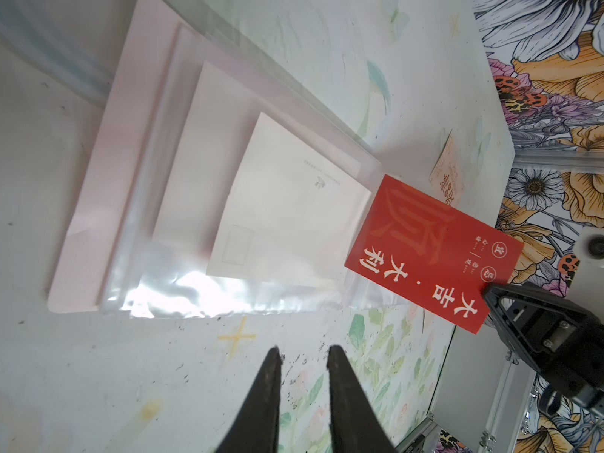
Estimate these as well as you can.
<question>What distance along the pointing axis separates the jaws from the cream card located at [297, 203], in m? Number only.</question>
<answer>0.112</answer>
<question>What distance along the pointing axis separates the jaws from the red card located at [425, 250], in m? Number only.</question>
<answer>0.141</answer>
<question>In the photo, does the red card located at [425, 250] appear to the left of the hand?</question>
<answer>no</answer>
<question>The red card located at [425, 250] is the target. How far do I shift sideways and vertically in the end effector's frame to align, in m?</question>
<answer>right: 0.112, down: 0.047</answer>
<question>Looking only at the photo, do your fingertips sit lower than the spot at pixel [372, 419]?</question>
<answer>no</answer>
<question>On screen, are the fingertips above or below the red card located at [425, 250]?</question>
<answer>below</answer>
